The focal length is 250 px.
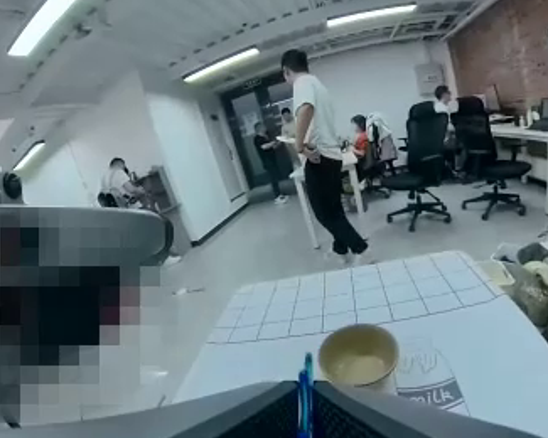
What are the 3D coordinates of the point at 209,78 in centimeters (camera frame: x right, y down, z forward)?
(-120.8, -259.7, 452.6)

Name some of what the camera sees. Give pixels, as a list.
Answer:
- star stick (304, 384)

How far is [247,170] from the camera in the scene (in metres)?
5.569

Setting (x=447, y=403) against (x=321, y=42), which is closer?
(x=447, y=403)

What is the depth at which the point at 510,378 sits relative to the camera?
0.209 metres

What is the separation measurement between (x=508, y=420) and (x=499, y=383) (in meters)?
0.057

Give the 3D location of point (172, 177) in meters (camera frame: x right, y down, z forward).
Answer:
(-1.455, -0.611, 3.650)

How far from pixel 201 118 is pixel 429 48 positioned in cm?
441.9

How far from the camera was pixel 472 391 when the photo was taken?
222 millimetres

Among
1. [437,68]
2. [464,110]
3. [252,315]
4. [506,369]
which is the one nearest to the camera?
[506,369]

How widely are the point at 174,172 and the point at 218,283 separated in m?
2.080

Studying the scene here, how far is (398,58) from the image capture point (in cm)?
415.4

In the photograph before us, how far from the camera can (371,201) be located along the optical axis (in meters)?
3.184

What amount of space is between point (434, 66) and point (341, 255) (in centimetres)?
444.5

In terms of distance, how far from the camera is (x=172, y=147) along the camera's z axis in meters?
3.762

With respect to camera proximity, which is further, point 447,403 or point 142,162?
point 142,162

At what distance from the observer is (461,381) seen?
0.243 meters

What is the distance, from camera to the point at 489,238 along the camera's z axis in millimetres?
1527
